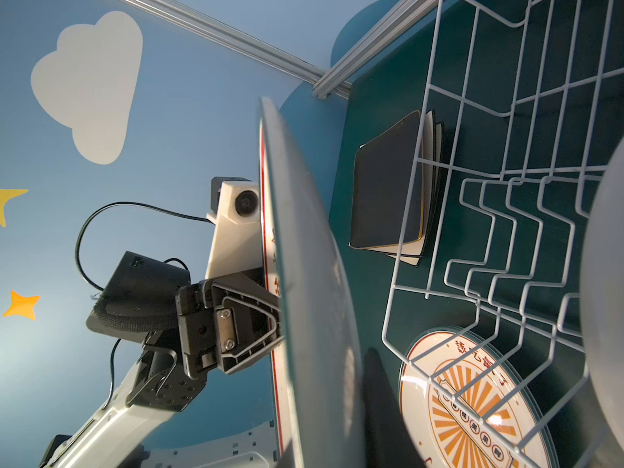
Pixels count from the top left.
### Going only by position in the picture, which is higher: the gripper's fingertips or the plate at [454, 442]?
The gripper's fingertips are higher in the picture.

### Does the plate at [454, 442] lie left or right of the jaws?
I'm going with right.

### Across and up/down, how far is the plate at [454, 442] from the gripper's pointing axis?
Move the gripper 5.3 in right and 11.1 in down.

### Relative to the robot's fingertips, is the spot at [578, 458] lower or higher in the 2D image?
In the 2D image, the spot at [578, 458] appears lower than the robot's fingertips.

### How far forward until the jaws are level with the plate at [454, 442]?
Around 4.0 in to go.

